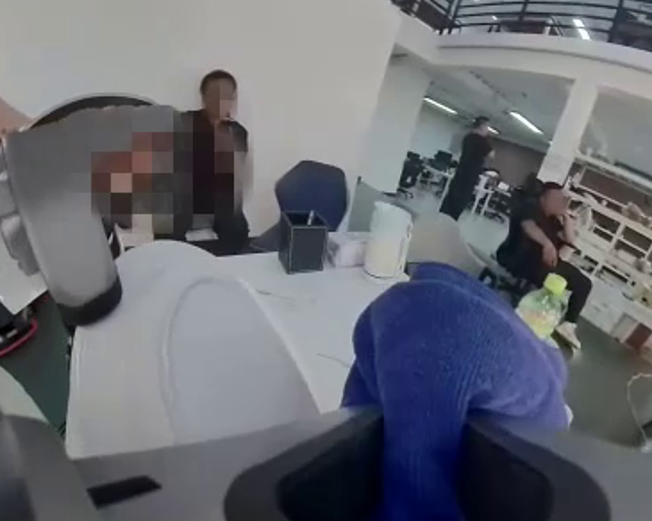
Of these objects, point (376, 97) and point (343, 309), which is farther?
point (376, 97)

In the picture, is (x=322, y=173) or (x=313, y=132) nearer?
(x=322, y=173)

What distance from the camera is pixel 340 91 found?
185.6 cm

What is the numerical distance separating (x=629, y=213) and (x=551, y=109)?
121.43 inches

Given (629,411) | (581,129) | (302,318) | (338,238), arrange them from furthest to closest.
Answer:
(581,129) → (629,411) → (338,238) → (302,318)

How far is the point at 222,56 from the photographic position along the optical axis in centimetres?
140.6

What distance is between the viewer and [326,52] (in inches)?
65.21

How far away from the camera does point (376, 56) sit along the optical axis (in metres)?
1.817

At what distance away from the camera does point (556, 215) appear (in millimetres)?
1584

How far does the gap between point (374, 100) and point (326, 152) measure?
0.588 m

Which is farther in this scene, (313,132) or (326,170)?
(313,132)

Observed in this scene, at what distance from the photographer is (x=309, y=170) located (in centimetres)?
151.6

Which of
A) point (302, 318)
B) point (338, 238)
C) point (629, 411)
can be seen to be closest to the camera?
point (302, 318)

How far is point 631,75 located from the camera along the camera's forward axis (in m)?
1.144

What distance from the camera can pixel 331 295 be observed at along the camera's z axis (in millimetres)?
560

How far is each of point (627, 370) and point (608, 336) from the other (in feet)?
1.823

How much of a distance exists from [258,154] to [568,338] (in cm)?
265.2

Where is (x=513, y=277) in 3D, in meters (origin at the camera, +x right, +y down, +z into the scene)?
(1.399, 0.121, 1.700)

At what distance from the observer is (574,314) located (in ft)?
4.879

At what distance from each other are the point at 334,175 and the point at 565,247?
1974 millimetres

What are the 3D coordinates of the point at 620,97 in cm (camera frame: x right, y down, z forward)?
(272.3, -177.4, 139.7)

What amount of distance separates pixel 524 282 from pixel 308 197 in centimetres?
166.2

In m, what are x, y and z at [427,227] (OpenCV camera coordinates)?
(0.471, -0.162, 1.207)
